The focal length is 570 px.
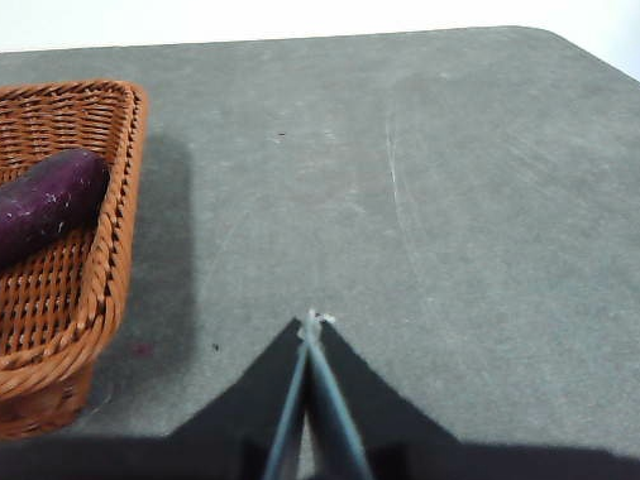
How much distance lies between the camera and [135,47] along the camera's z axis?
680mm

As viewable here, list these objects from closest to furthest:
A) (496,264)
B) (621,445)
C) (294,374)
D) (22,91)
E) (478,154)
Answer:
1. (294,374)
2. (621,445)
3. (496,264)
4. (22,91)
5. (478,154)

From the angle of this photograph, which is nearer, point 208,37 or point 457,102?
point 457,102

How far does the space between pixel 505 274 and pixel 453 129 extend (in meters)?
0.20

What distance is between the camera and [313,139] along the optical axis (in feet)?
1.58

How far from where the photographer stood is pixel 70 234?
340 millimetres

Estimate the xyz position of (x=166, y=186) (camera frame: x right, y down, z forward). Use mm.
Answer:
(-113, -40, 418)

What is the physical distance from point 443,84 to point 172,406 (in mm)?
444

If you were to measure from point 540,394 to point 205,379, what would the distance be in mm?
156

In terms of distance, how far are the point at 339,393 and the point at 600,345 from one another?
9.60 inches

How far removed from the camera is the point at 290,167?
0.44 meters

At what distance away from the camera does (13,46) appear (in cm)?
65.9

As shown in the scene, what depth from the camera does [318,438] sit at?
0.361 ft

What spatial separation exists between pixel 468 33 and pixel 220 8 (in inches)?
12.43

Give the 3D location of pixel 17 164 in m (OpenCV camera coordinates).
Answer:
(-0.218, -0.054, 0.409)

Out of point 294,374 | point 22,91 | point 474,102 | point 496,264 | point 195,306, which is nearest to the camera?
point 294,374

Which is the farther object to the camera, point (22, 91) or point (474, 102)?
point (474, 102)

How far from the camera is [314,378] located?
4.31 inches

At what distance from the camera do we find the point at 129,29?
669mm

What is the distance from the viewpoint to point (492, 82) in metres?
0.59

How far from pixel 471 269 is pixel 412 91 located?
281 mm

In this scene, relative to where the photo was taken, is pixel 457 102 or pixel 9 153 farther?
pixel 457 102

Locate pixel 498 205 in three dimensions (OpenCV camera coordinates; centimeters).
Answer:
(12.4, -2.4, 39.7)
